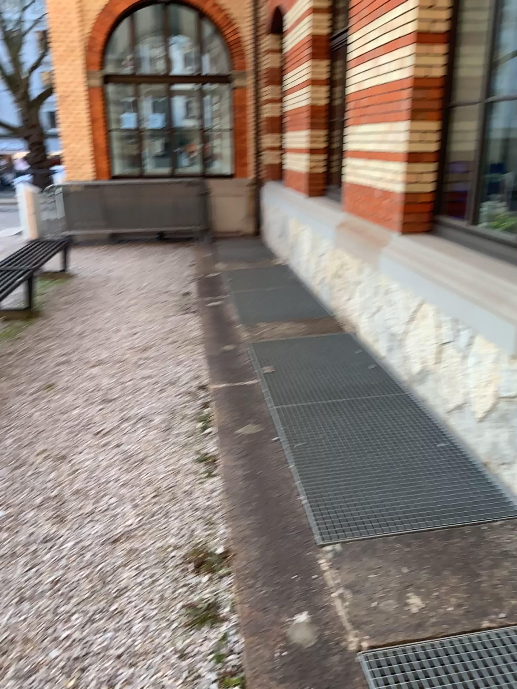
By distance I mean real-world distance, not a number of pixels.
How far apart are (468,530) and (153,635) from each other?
1338 millimetres

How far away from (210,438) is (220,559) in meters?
1.02

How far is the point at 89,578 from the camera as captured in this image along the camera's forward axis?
88.5 inches

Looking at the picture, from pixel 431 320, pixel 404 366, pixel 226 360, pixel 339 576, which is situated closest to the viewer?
pixel 339 576

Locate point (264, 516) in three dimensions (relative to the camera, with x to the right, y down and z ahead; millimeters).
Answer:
(29, 815, 2586)

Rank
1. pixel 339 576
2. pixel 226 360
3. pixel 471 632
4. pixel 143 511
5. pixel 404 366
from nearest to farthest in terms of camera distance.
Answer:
1. pixel 471 632
2. pixel 339 576
3. pixel 143 511
4. pixel 404 366
5. pixel 226 360

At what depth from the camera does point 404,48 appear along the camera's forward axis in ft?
13.8

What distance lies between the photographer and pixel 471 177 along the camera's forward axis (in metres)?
3.91

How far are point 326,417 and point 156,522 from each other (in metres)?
1.27

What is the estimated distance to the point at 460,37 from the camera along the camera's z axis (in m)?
3.88

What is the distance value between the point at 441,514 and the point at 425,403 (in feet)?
3.54

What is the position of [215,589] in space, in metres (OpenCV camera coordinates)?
(-0.16, 0.97, 2.19)

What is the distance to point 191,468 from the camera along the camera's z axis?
3016mm

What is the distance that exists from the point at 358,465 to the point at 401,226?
2197mm

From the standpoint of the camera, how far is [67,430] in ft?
11.2

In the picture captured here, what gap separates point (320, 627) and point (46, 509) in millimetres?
1423

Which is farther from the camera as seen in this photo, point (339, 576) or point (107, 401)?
point (107, 401)

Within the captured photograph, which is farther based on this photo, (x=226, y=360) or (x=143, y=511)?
(x=226, y=360)

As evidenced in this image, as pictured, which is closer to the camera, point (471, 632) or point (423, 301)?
point (471, 632)

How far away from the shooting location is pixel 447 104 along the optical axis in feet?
13.4

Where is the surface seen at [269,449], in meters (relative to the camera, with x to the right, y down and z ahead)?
(0.07, 0.62, 3.13)

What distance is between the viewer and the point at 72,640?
1953mm

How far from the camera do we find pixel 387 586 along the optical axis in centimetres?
212
